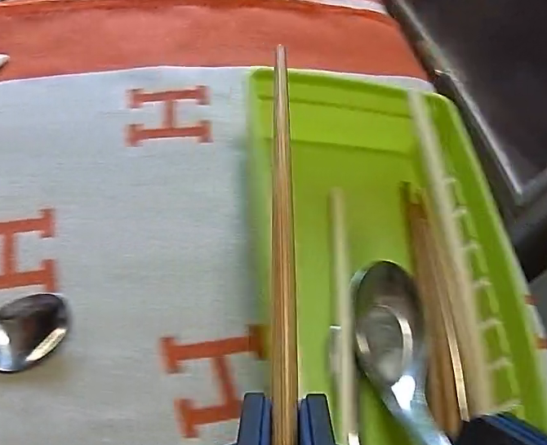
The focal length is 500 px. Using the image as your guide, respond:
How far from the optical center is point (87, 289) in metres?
0.210

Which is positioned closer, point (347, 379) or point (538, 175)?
point (347, 379)

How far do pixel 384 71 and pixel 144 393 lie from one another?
27.1cm

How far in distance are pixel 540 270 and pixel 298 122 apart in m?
0.571

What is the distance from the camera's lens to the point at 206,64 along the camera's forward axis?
0.999ft

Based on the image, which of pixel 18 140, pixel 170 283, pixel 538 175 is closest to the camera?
pixel 170 283

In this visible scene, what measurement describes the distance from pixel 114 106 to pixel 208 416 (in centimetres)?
17.5

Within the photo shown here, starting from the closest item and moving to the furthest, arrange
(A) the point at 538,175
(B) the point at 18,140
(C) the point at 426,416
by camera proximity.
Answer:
(C) the point at 426,416 → (B) the point at 18,140 → (A) the point at 538,175

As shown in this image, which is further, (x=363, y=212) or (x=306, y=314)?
(x=363, y=212)

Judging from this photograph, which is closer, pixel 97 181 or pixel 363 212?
pixel 97 181

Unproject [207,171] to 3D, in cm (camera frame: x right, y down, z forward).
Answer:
(-3.4, -2.7, 26.0)

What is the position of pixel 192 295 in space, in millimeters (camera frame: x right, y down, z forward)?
(-36, 32, 220)

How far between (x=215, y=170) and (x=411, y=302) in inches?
4.69

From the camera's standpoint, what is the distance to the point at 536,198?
616mm

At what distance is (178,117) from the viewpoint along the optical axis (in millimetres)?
275

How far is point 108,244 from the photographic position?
224 mm

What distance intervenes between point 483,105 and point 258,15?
18.76 inches

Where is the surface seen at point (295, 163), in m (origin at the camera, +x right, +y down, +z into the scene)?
(0.012, -0.032, 0.272)

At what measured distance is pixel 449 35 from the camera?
746 mm

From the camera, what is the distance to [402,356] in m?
0.217

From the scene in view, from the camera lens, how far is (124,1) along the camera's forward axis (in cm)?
32.3

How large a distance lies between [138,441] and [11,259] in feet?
0.332

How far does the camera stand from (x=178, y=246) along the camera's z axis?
23.2 cm
